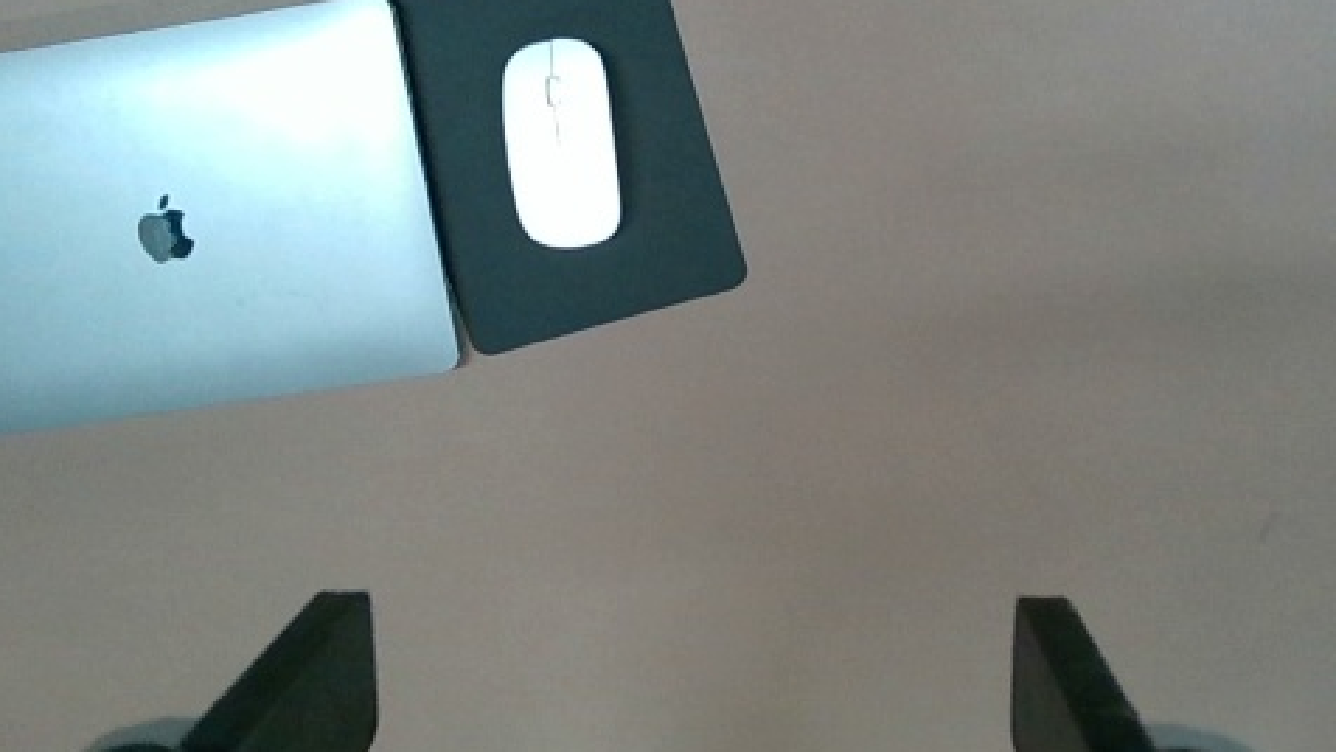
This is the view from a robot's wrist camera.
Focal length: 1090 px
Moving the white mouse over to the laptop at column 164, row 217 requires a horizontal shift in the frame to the left.
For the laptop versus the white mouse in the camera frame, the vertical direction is down.
